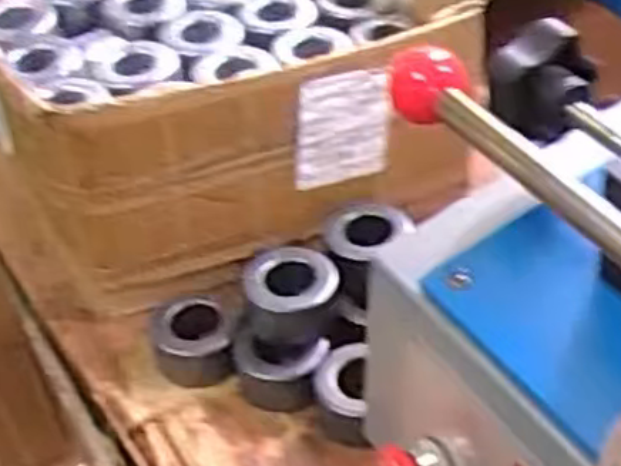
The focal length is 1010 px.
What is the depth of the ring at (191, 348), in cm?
69.0
